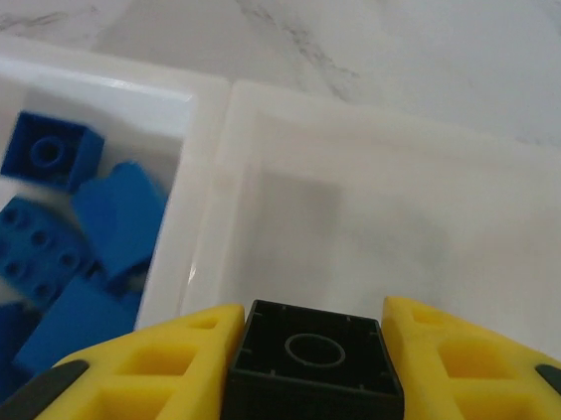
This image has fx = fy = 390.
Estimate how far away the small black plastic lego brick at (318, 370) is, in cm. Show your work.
Actual size ≈ 3.0 cm
Edges: (229, 370), (394, 370)
Size in pixels = 394 - 229 = 165 px
Depth = focal length · actual size / size in pixels = 390 · 3.0 / 165 = 7.1 cm
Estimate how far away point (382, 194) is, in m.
0.20
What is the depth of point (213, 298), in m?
0.12
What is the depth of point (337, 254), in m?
0.20
